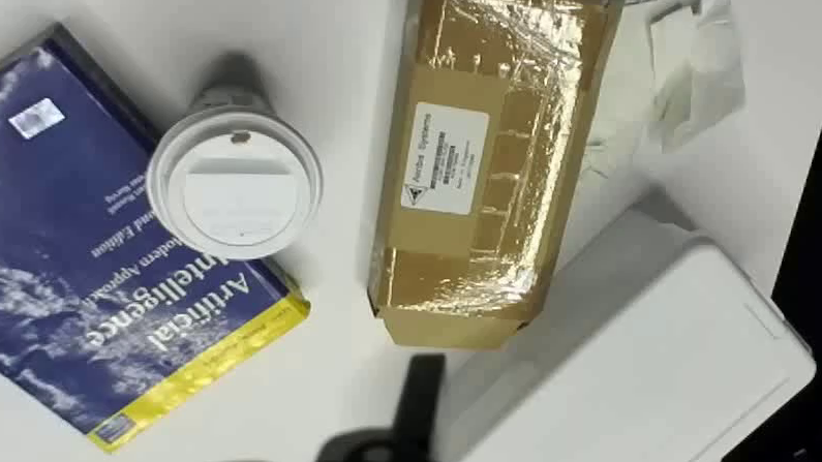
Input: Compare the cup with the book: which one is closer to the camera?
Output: the cup
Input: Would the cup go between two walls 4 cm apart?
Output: no
